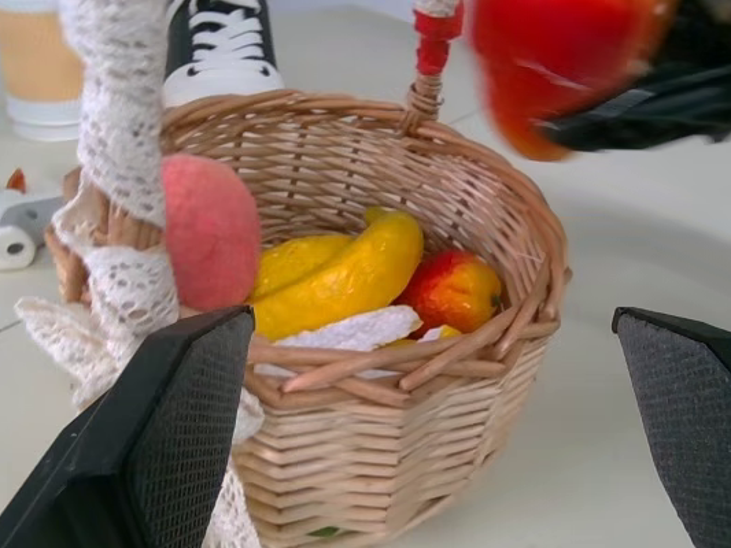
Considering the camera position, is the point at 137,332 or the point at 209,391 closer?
the point at 209,391

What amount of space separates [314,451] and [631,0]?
0.157m

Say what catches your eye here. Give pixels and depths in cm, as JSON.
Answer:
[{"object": "peach", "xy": [210, 228], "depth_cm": 21.8}, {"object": "small red-yellow fruit", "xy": [454, 289], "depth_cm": 24.8}, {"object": "banana", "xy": [346, 276], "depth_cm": 23.6}]

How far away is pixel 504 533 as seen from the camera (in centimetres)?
20.5

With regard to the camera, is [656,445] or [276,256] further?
[276,256]

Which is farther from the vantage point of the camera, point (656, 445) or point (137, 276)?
point (137, 276)

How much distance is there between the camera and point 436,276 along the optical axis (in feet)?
0.834

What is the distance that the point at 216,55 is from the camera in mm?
429

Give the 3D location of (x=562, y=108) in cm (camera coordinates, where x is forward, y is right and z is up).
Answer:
(16.5, 6.1, 5.1)

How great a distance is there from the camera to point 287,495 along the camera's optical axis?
17.2 centimetres

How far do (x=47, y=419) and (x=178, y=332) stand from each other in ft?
0.645

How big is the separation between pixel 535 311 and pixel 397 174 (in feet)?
0.472

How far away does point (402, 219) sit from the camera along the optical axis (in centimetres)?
26.0

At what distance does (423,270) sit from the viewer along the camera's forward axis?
0.853 feet

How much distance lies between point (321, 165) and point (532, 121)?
5.93 inches

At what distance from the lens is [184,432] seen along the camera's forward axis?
0.236ft

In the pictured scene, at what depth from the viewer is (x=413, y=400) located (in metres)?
0.153

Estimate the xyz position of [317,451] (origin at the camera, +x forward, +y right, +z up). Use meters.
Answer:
(0.160, -0.014, -0.053)
